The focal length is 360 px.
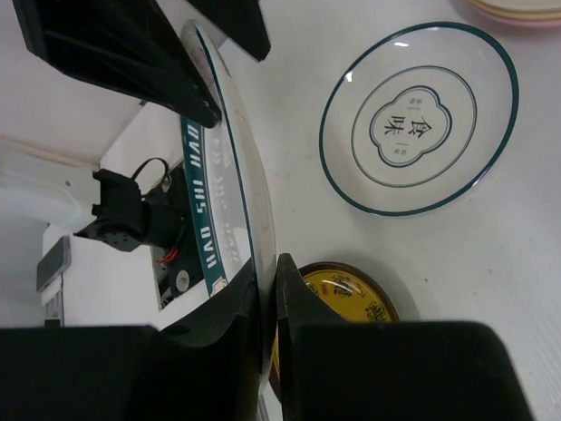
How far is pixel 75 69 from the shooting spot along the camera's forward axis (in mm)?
165

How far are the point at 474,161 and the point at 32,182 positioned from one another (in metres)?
0.415

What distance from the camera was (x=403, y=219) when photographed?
0.318 meters

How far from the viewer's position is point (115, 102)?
2.268ft

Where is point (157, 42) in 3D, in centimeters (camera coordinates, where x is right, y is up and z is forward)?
(-5.0, 6.8, 14.5)

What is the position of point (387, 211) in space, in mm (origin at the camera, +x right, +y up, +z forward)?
(94, -1, 315)

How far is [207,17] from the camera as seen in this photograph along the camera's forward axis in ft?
0.674

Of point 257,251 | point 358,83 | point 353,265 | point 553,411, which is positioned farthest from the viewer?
point 358,83

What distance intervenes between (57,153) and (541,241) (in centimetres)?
83.1

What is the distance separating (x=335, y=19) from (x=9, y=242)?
1137 millimetres

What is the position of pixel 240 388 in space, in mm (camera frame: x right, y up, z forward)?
(-7, -31, 62)

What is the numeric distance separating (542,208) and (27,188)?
17.91 inches

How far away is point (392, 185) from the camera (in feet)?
1.069

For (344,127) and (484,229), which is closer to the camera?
(484,229)

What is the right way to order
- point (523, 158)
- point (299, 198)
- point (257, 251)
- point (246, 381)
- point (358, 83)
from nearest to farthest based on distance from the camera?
point (246, 381)
point (257, 251)
point (523, 158)
point (358, 83)
point (299, 198)

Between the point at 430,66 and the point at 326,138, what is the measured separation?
0.117 metres

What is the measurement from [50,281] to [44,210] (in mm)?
556

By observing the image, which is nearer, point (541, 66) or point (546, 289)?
point (546, 289)

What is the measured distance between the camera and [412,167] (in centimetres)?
31.7

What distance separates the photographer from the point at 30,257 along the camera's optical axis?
1.141 m

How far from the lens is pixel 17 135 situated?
67.9 cm

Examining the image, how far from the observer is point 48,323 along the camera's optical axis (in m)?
0.789
